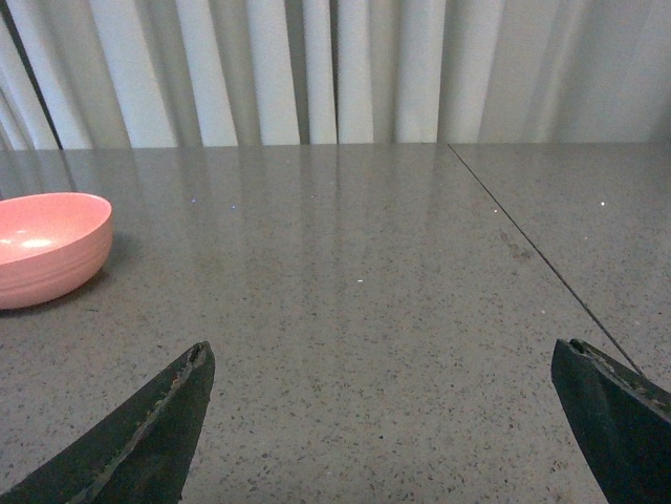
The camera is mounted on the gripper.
Is pixel <157, 344> less than 63 centimeters away from where the picture was taken?

Yes

Along the optical axis, what's the offset from pixel <652, 478> to pixel <351, 32>? Answer in a sentence.

The distance from the camera to pixel <351, 32> minus the distance to pixel <652, 478> comes out to 54.8 centimeters.

Pixel <62, 125> vs pixel <539, 343>: how much deeper into the scene is the first? Answer in a sentence.

How much farther pixel <62, 125> is than pixel <539, 343> from the camera: 43.3 centimeters.

